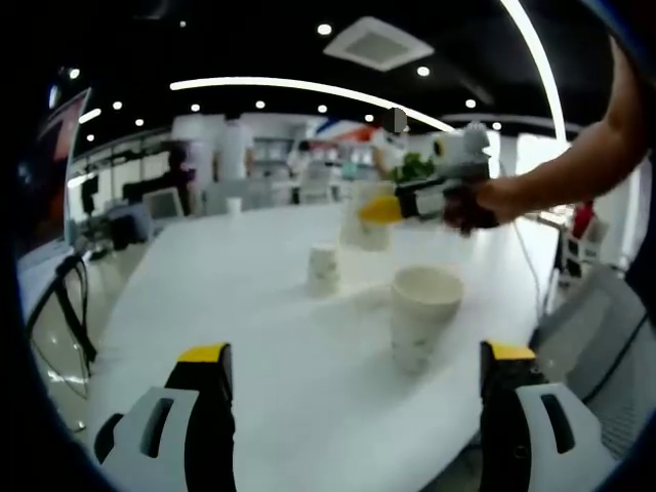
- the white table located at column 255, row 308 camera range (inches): 12.5
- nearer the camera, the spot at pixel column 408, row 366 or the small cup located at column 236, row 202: spot at pixel column 408, row 366
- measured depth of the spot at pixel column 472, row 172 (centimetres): 23.2
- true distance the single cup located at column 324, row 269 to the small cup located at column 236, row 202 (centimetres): 75.6
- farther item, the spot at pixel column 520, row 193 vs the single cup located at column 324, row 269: single cup located at column 324, row 269
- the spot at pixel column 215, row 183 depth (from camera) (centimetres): 111.3
